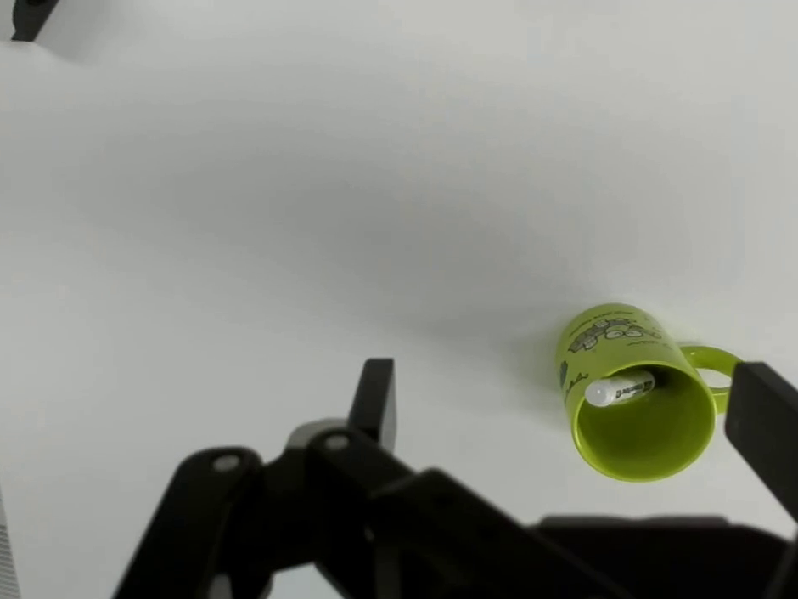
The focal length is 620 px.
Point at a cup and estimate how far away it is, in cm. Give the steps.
Pixel: (643, 436)
Opposite edges: (556, 358), (712, 436)
Size in the image = √((712 − 556)² + (436 − 358)²) = 174 px
Physical size ≈ 10.8 cm
Depth = focal length × physical size / size in the image = 620 × 10.8 / 174 = 38.5 cm
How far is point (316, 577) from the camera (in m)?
0.556
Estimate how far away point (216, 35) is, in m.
0.394
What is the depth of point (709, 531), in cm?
9.5
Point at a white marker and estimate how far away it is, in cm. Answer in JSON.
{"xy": [609, 392], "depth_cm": 34.2}
